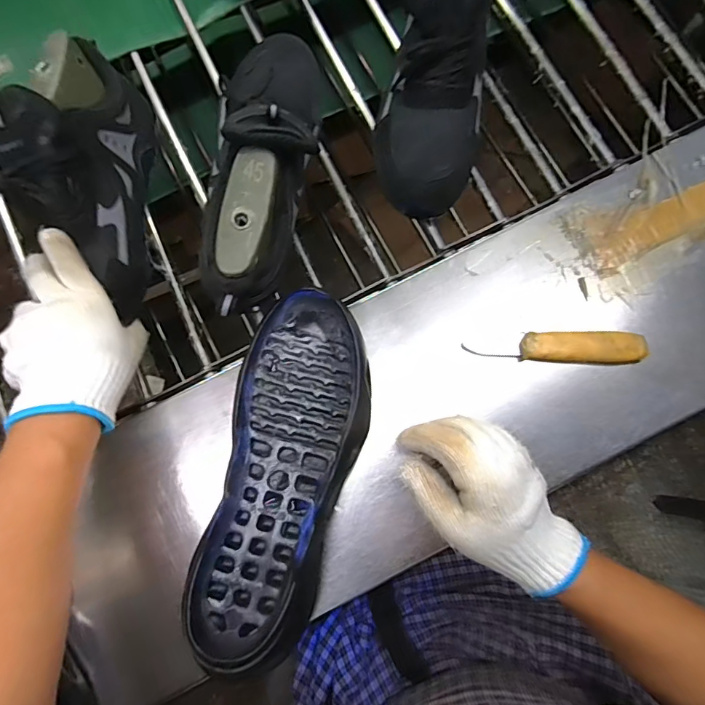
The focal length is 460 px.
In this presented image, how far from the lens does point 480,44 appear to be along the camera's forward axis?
447 mm

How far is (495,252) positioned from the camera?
1.506ft

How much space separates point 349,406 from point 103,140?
33.8 centimetres

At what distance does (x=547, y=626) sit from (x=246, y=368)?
41.7 centimetres

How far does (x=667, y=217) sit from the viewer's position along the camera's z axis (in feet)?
1.501

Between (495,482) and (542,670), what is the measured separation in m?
0.280

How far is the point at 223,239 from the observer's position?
0.379 meters

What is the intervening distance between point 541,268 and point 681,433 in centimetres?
94.3

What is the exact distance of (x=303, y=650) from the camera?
1.726 ft

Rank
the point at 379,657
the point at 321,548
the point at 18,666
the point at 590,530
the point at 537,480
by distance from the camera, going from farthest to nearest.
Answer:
the point at 590,530
the point at 379,657
the point at 321,548
the point at 537,480
the point at 18,666

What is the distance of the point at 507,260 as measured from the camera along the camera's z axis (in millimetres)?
458

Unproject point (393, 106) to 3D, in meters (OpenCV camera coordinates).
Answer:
(0.041, -0.250, 0.472)

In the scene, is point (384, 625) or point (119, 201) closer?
point (119, 201)

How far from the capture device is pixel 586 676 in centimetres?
46.2

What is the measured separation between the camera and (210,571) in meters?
0.378

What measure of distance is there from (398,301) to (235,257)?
0.531ft

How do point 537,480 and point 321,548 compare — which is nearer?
point 537,480

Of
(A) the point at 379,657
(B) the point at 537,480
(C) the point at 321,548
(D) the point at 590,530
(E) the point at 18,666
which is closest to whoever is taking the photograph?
(E) the point at 18,666

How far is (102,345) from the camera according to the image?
1.278 feet

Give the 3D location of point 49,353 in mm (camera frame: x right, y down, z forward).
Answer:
(-248, 1, 375)

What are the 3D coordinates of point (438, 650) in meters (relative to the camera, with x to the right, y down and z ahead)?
(0.098, 0.340, 0.520)

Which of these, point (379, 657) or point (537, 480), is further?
point (379, 657)

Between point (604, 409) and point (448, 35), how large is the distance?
370mm
